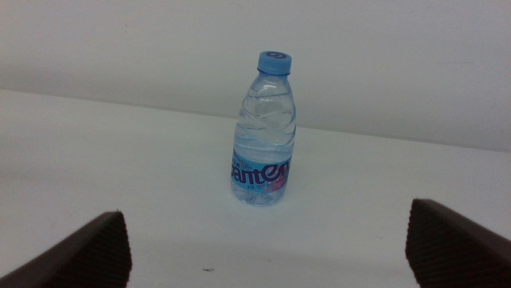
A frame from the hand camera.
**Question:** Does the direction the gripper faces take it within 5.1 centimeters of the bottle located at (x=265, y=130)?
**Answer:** Yep

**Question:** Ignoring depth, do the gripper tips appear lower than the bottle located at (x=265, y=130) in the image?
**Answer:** Yep

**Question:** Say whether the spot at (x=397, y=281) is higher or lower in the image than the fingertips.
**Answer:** Lower

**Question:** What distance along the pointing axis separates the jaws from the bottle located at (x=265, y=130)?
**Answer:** About 9.0 inches

